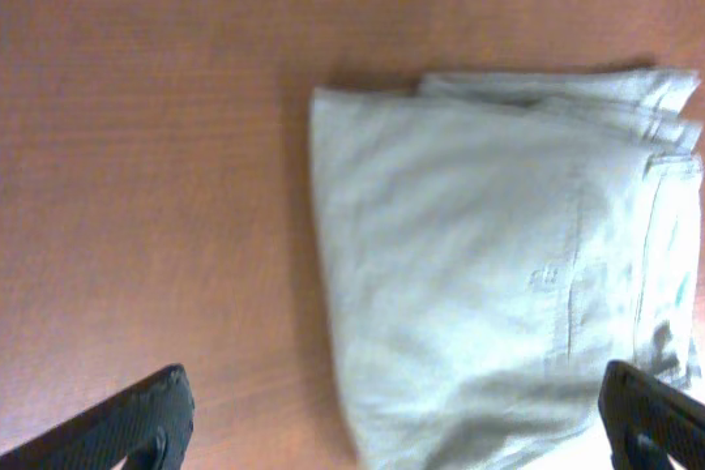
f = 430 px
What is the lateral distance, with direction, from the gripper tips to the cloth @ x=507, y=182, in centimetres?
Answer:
To be in line with the cloth @ x=507, y=182, the fingertips should slide 6.8 cm right.
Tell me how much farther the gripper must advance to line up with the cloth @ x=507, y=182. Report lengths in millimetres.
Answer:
Only counting the approach direction, the cloth @ x=507, y=182 is forward of the fingertip plane by 185 mm.
